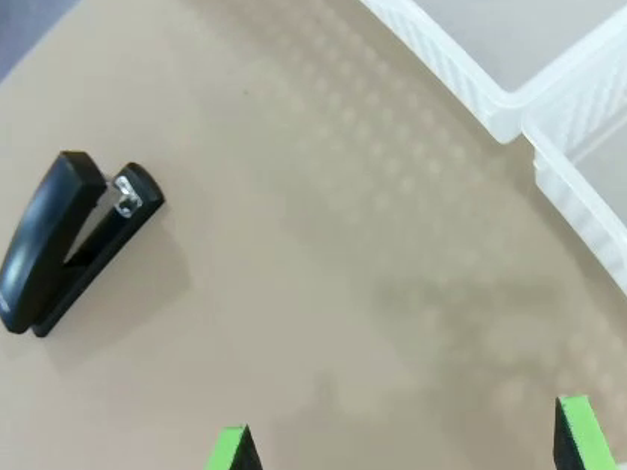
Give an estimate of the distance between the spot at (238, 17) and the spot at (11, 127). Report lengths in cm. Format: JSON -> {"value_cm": 18.8}
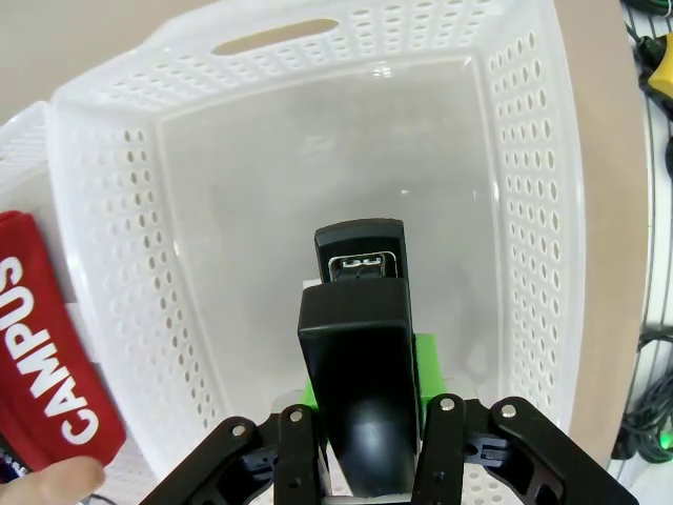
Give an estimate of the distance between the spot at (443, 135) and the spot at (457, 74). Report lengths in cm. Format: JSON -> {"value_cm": 3.4}
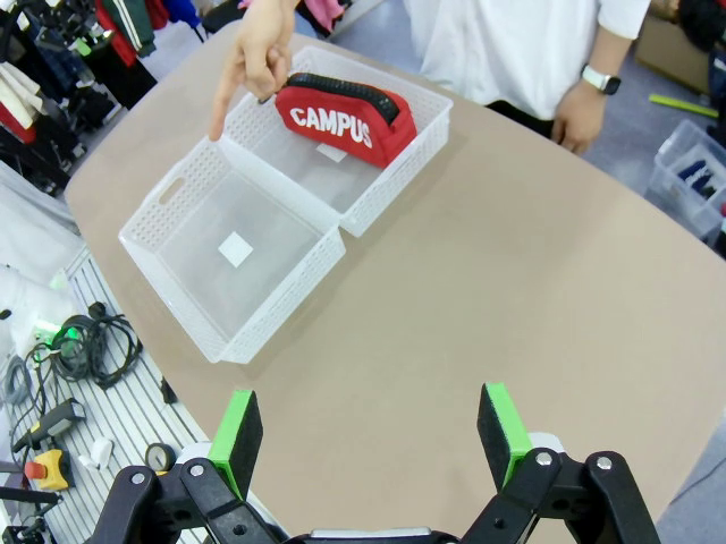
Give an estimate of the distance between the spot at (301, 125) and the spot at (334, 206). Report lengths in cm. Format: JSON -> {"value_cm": 15.1}
